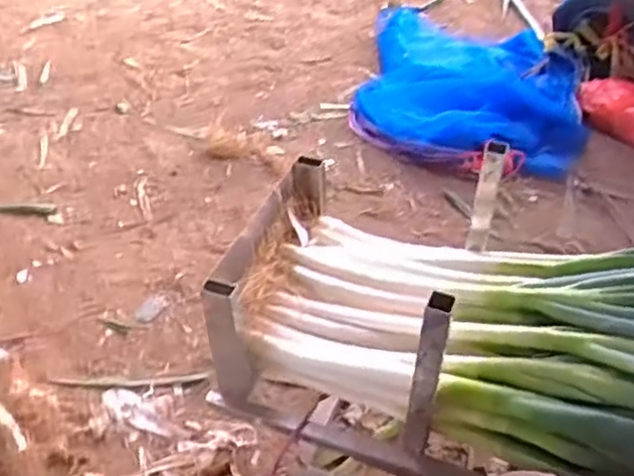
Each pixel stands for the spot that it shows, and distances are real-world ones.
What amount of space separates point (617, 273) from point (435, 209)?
0.560m

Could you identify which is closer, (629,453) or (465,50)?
(629,453)

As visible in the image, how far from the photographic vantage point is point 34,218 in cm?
127.3

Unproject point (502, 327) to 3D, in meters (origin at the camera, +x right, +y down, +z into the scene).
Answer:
(0.204, 0.098, 0.726)

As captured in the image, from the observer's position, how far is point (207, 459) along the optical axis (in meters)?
0.906

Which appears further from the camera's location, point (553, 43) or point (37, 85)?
point (37, 85)

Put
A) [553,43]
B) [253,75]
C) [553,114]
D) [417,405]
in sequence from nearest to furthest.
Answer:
1. [417,405]
2. [553,114]
3. [553,43]
4. [253,75]

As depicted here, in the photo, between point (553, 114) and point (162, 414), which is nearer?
point (162, 414)

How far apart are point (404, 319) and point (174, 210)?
68.5cm

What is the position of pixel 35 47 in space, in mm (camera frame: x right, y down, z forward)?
(-758, -512, 1787)

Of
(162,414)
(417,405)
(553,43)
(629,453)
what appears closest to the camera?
(629,453)

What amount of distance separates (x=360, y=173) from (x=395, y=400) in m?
0.702

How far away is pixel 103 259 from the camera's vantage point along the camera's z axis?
1207mm

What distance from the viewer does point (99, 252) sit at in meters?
1.220

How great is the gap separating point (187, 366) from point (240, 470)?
20.0 centimetres

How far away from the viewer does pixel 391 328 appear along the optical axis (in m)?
0.756

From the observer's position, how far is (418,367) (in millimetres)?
656

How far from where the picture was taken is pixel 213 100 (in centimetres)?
155.0

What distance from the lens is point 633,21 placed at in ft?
4.147

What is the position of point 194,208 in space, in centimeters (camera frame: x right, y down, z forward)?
(-24.1, -5.7, 130.1)

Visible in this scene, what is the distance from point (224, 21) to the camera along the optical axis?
1819mm

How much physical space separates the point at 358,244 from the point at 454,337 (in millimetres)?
190

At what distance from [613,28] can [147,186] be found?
3.215 feet
